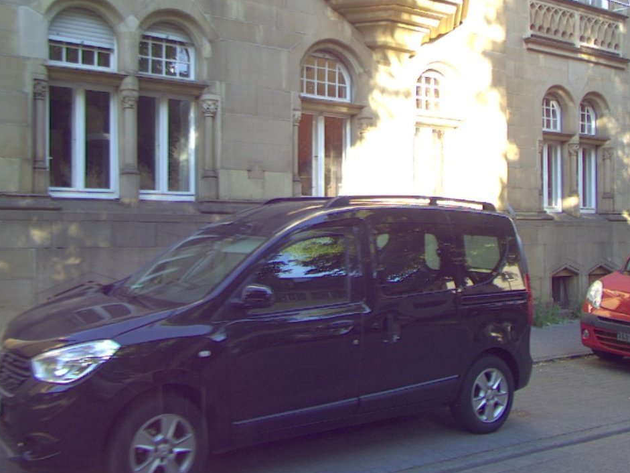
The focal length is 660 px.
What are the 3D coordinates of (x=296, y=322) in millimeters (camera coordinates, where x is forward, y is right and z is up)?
(4321, -129, -539)

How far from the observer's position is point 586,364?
27.1 ft

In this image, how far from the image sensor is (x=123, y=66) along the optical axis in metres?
7.08

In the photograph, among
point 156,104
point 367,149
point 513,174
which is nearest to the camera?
point 156,104

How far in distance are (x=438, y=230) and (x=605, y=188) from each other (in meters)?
8.83

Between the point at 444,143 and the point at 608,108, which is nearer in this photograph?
the point at 444,143

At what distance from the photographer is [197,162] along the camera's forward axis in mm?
7729

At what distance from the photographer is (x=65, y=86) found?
702 centimetres

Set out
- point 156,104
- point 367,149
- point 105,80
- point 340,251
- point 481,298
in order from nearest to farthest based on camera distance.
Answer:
point 340,251, point 481,298, point 105,80, point 156,104, point 367,149

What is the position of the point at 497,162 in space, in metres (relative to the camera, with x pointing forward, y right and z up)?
(10.65, 2.83, 1.12)

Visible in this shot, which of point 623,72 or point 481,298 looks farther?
point 623,72

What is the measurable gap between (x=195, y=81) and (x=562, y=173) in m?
7.47

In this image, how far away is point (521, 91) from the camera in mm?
11305

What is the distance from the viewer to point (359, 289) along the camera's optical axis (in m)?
4.71

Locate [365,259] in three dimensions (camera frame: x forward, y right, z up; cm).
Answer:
(469, 34, -15)

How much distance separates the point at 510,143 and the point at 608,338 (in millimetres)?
4074

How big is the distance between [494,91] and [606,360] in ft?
14.0

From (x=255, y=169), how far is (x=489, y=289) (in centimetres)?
348

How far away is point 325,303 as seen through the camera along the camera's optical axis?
450cm

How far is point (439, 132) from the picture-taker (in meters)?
10.5

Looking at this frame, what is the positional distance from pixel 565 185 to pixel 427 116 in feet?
12.1

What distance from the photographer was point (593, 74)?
41.1 ft

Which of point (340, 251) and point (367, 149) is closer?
point (340, 251)
